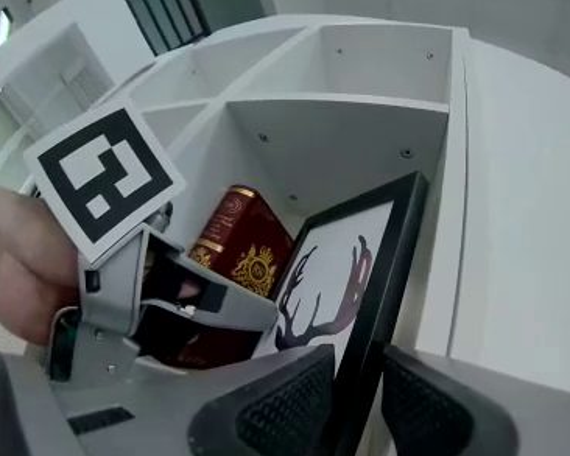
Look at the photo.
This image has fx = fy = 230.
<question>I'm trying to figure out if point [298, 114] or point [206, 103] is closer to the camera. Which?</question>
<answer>point [298, 114]</answer>
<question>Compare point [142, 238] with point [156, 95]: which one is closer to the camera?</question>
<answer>point [142, 238]</answer>
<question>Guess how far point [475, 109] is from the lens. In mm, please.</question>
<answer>147</answer>
